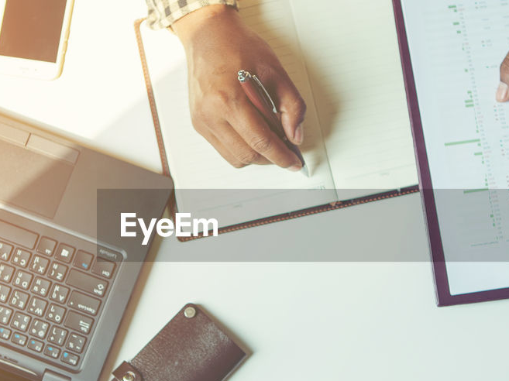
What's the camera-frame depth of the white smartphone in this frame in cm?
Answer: 70.0
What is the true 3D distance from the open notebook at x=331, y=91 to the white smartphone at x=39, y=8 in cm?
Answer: 29.8
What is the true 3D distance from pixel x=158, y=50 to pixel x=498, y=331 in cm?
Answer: 42.1
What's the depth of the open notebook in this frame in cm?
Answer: 67.7
